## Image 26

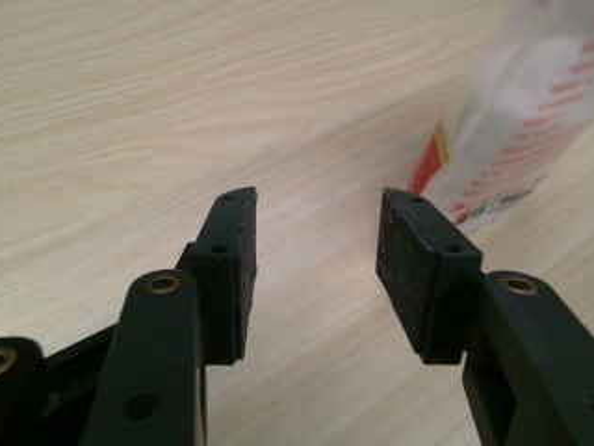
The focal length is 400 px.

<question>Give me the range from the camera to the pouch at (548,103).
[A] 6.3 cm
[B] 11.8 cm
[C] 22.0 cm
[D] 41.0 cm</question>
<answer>B</answer>
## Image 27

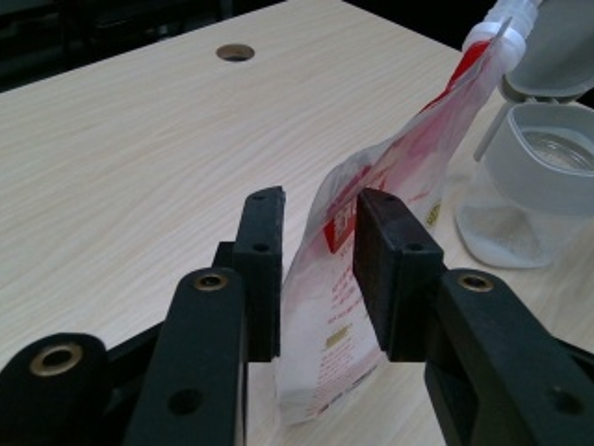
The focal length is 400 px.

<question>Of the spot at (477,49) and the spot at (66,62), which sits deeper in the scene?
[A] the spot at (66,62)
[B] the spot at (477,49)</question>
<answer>A</answer>
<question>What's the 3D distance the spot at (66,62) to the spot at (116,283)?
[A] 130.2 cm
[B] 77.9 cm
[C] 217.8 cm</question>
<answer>A</answer>
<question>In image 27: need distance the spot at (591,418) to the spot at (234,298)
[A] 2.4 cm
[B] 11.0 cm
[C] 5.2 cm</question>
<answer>C</answer>
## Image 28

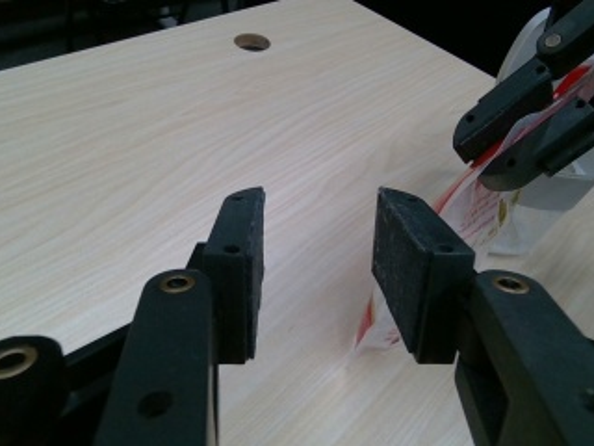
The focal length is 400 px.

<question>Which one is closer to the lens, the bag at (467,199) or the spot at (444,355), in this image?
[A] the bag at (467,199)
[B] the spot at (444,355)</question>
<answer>B</answer>
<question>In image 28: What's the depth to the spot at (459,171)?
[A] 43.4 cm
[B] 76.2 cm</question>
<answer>A</answer>
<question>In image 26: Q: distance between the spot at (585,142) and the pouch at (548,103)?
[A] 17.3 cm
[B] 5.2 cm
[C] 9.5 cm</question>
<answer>A</answer>
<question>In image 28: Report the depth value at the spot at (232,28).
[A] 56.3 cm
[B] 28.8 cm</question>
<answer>A</answer>
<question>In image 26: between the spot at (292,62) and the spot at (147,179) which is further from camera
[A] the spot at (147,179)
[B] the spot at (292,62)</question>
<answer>B</answer>
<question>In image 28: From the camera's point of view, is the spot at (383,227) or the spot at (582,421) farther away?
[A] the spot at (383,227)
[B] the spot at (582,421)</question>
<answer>A</answer>
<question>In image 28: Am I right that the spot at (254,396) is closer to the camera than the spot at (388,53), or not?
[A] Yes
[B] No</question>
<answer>A</answer>
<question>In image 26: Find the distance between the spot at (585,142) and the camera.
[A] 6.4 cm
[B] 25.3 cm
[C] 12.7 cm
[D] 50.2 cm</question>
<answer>B</answer>
